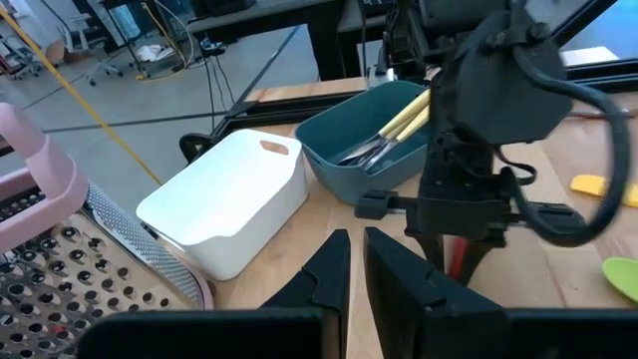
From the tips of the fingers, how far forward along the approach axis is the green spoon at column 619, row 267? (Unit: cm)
Around 14.7 cm.

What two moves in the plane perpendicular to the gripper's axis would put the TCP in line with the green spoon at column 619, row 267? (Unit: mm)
255 mm right, then 113 mm down.

